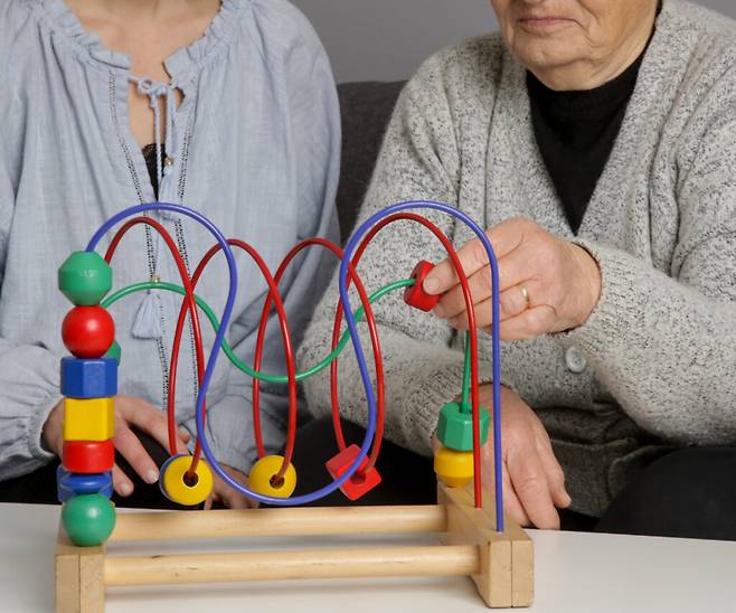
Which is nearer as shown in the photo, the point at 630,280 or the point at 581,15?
the point at 630,280

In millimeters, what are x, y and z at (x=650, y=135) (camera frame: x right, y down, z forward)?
(322, -195, 1313)

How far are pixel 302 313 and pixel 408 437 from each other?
0.39 metres

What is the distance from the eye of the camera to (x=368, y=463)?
35.5 inches

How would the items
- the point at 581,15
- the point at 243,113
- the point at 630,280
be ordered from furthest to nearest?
1. the point at 243,113
2. the point at 581,15
3. the point at 630,280

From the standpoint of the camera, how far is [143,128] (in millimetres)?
1463

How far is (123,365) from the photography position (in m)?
1.42

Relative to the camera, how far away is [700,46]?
52.7 inches

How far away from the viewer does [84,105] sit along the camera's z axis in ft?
4.69

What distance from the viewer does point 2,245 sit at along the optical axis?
143 centimetres

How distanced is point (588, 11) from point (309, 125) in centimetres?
44

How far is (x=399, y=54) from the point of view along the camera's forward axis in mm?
2365

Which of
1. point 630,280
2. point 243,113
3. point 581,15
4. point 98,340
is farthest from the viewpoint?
point 243,113

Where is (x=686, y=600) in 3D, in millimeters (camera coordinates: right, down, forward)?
(231, 214, 837)

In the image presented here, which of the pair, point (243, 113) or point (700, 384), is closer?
point (700, 384)

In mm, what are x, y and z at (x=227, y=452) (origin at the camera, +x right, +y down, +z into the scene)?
(-177, 184, 1451)

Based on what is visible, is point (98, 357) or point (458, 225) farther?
point (458, 225)

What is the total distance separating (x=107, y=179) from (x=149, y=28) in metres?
0.21

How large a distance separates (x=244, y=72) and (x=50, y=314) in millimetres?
403

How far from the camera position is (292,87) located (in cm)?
155

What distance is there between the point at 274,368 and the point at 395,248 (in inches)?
11.7

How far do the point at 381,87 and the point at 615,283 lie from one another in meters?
0.98

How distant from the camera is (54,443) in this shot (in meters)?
1.27
